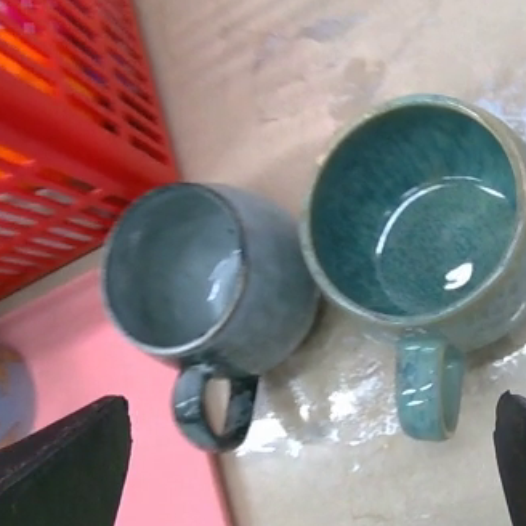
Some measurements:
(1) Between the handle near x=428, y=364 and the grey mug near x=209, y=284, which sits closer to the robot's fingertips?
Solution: the handle
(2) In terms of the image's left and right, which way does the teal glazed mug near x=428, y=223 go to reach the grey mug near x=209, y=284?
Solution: left
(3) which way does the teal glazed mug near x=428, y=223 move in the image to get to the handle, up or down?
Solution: down
